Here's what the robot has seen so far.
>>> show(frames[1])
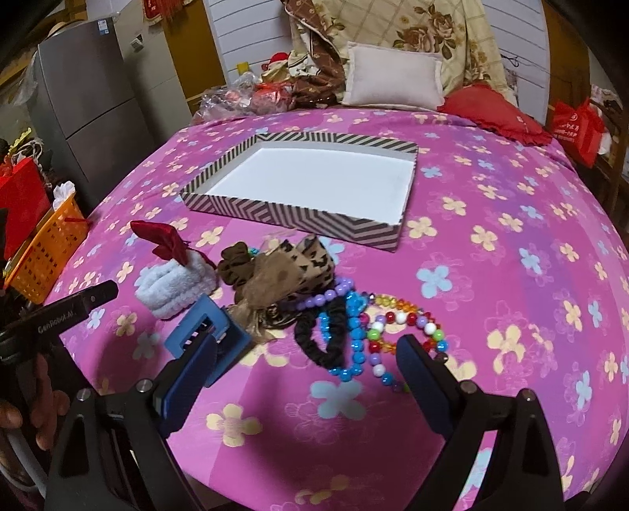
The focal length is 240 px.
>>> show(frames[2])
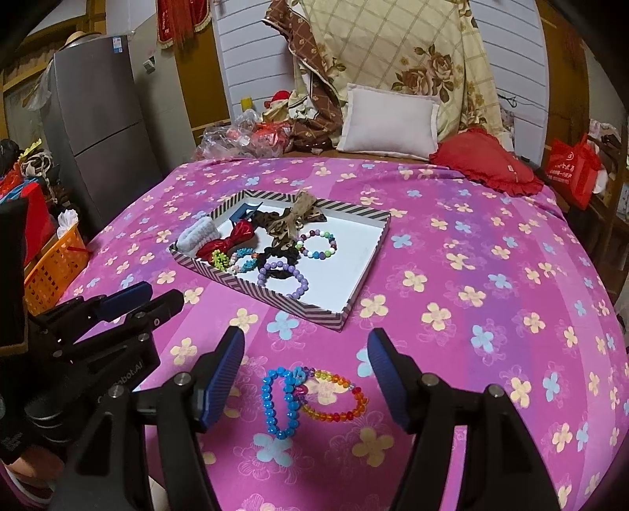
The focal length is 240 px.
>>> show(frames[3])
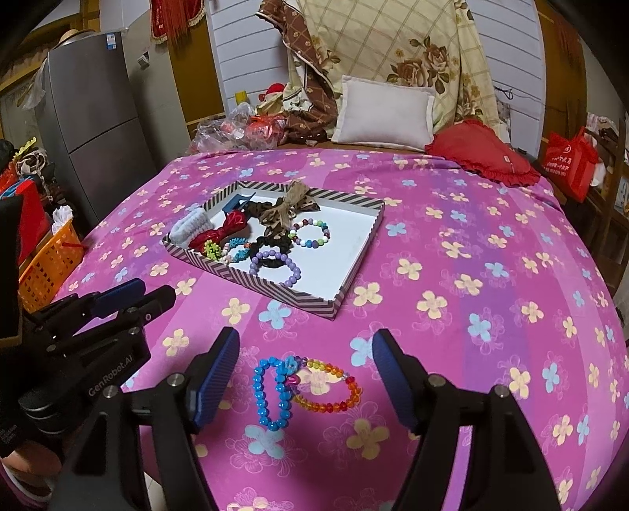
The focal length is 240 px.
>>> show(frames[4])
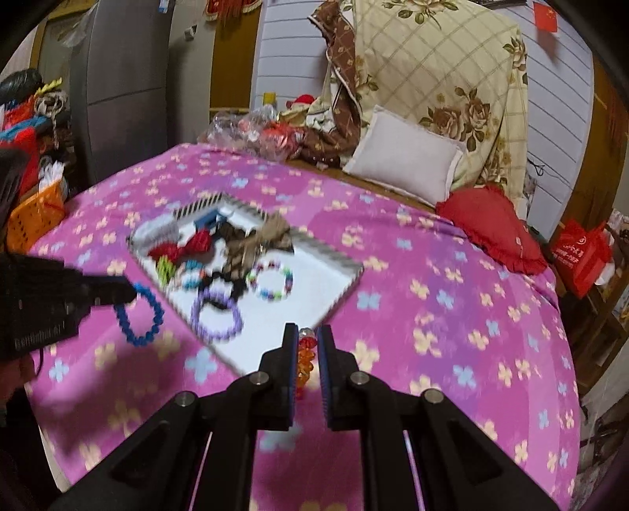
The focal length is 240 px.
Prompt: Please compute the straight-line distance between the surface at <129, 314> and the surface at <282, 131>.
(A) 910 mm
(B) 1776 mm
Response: A

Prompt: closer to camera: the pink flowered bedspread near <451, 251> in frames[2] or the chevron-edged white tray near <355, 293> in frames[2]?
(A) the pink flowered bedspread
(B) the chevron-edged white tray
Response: B

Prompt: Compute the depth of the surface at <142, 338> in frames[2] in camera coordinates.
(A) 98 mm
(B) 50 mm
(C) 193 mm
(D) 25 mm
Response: A

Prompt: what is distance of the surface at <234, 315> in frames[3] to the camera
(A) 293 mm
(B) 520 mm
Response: A

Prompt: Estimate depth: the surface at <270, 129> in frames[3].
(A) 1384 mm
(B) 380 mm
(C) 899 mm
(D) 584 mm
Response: C

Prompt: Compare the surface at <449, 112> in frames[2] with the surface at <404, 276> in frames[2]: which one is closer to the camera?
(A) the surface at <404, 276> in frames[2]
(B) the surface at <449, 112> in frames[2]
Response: A

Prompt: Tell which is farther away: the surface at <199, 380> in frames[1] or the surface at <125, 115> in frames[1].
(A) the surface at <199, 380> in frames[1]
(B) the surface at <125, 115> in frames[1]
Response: B

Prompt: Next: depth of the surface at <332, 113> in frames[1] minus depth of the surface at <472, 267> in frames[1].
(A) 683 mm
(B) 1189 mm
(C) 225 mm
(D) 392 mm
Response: D

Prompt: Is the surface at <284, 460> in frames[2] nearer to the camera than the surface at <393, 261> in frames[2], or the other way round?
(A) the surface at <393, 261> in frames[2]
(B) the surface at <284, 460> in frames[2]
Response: B

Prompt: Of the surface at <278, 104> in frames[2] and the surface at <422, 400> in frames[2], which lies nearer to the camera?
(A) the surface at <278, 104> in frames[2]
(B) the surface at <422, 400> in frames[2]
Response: B

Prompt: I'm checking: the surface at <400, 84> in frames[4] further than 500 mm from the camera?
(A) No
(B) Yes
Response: B

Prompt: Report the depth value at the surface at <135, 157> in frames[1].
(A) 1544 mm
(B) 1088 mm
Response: B

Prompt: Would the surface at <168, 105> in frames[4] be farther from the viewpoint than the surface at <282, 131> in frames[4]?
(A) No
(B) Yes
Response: B

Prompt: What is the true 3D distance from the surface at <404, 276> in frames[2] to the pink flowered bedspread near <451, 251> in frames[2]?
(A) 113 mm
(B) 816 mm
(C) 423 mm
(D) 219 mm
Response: A

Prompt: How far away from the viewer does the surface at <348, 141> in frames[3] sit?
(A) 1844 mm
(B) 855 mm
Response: B

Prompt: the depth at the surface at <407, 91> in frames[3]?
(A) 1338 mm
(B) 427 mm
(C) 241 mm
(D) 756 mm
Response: D

